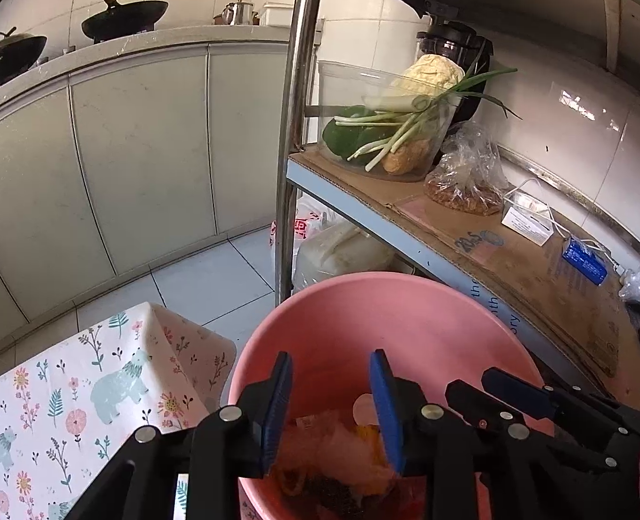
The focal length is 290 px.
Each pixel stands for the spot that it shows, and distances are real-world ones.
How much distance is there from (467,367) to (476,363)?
1.3 cm

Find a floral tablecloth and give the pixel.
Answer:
[76, 400]

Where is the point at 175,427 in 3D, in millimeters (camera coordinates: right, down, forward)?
(-94, 104, 146)

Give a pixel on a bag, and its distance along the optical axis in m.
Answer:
(467,178), 0.346 m

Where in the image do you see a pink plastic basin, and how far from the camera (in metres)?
[382, 315], 0.250 metres

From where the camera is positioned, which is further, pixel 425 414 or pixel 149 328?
pixel 149 328

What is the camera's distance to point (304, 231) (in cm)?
81.2

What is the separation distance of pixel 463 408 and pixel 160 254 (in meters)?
0.986

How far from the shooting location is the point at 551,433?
12.5cm

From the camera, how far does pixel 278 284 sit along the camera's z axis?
2.101 feet

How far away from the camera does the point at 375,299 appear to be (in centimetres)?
23.9

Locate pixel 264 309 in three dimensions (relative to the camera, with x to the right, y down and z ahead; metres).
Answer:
(-0.167, 0.146, 0.854)

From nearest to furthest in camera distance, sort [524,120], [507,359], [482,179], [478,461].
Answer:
[478,461]
[507,359]
[482,179]
[524,120]

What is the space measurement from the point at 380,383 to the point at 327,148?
0.373 metres

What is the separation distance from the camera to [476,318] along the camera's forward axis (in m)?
0.217

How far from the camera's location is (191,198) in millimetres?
860

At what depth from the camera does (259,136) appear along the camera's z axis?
89.6 cm

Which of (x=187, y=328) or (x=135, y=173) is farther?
(x=135, y=173)

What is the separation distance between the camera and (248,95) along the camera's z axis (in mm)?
776

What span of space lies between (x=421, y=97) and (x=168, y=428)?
0.410 metres
